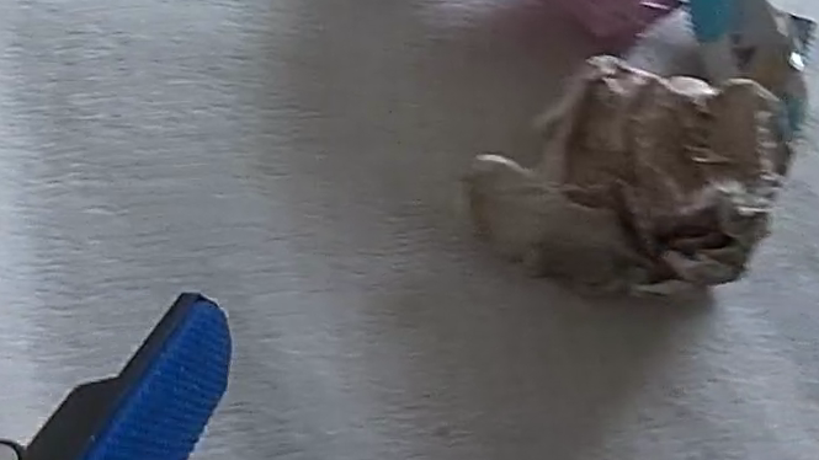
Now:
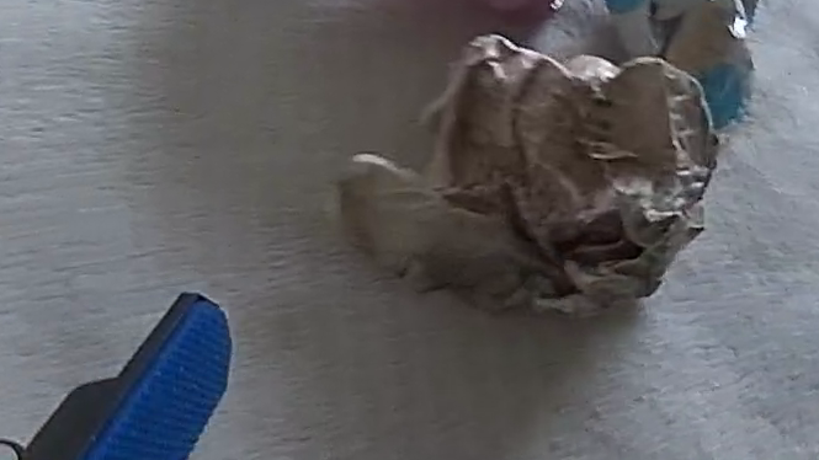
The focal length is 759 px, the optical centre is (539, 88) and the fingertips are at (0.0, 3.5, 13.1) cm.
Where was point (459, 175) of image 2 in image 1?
[572, 175]
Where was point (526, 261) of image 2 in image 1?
[624, 253]
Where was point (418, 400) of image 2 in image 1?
[526, 374]
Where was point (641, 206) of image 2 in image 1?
[734, 202]
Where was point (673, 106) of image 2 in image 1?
[761, 121]
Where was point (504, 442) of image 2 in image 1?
[598, 413]
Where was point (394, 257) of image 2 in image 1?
[511, 246]
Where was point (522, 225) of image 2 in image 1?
[629, 219]
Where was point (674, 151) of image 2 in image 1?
[760, 159]
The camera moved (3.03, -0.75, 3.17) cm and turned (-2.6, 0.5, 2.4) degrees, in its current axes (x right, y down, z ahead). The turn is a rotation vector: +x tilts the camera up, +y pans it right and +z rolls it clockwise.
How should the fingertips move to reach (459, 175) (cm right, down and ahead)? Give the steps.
Match in image 1: (572, 175)
Lens distortion: small
Corrected for the turn = (572, 175) rotated by (2.6, -0.5, -2.4) degrees = (568, 139)
Disparity in x = 568 − 459 = 109 px
Pixels from centre = 568 − 539 = 29 px
Depth = (focal length × move right − pixels from centre × move ahead) / disparity = (759 × 3.03 − 29 × 3.17) / 109 = (2299.77 − 91.93) / 109 = 2207.84 / 109 = 20.3 cm
Right of the camera = (x − centre x) × depth / focal length = (459 − 539) × 20.3 / 759 = -2.1 cm
Down from the camera = (y − centre y) × depth / focal length = (175 − 88) × 20.3 / 759 = 2.3 cm
Offset = (right, down, depth) − fingertips = (-2.1, 2.3, 20.3) − (0.0, 3.5, 13.1) = (-2.1, -1.2, 7.2) cm
Is that point where the fingertips would close? no
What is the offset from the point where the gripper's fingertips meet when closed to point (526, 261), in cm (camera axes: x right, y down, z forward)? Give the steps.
Match in image 1: (624, 253)
Lens distortion: small
Corrected for the turn = (624, 253) rotated by (2.6, -0.5, -2.4) degrees = (623, 214)
Disparity in x = 623 − 526 = 97 px
Pixels from centre = 623 − 539 = 84 px
Depth = (focal length × move right − pixels from centre × move ahead) / disparity = (759 × 3.03 − 84 × 3.17) / 97 = (2299.77 − 266.28) / 97 = 2033.49 / 97 = 21.0 cm
Right of the camera = (x − centre x) × depth / focal length = (526 − 539) × 21.0 / 759 = -0.4 cm
Down from the camera = (y − centre y) × depth / focal length = (261 − 88) × 21.0 / 759 = 4.8 cm
Offset = (right, down, depth) − fingertips = (-0.4, 4.8, 21.0) − (0.0, 3.5, 13.1) = (-0.4, 1.3, 7.9) cm
Is that point where the fingertips would close? no
